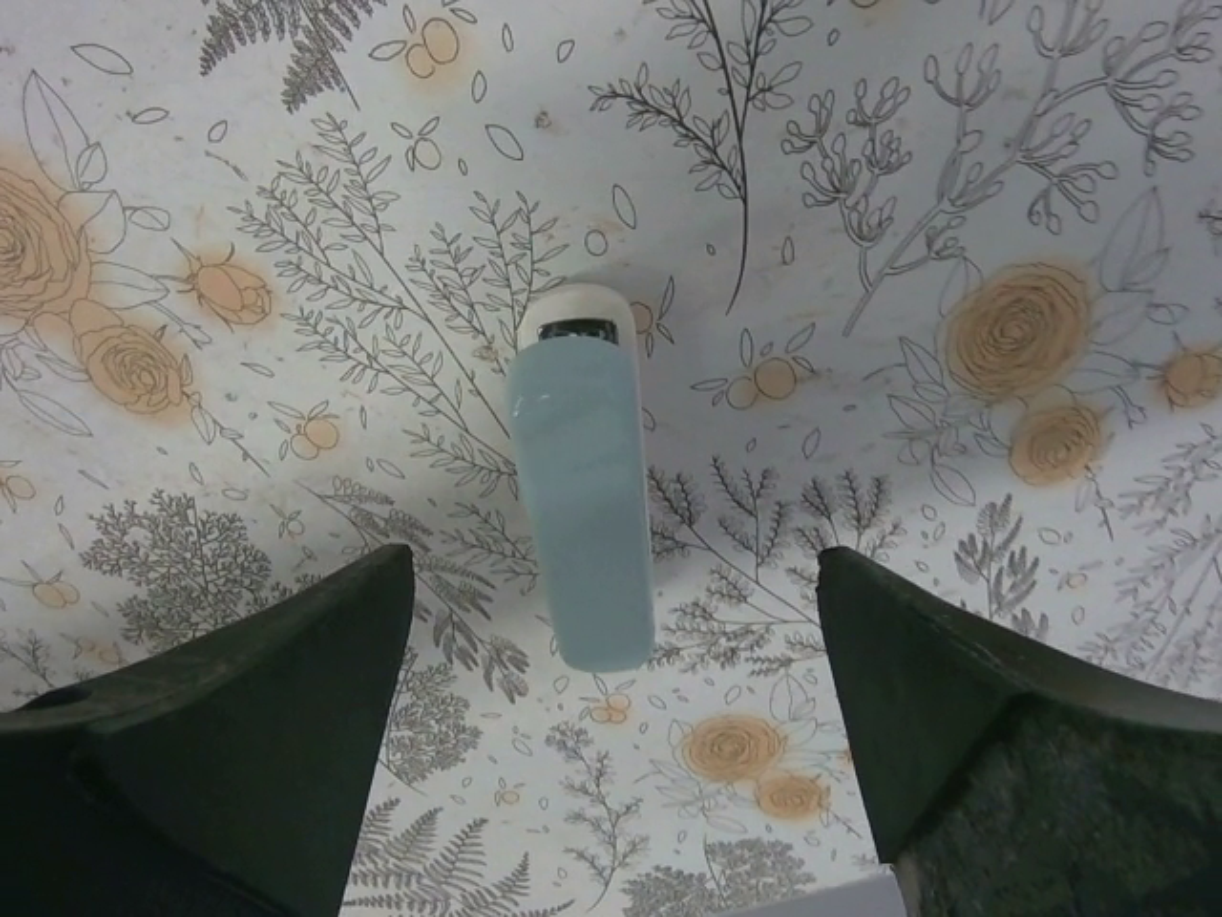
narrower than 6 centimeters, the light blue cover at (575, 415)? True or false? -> True
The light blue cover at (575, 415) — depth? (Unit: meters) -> 0.16 meters
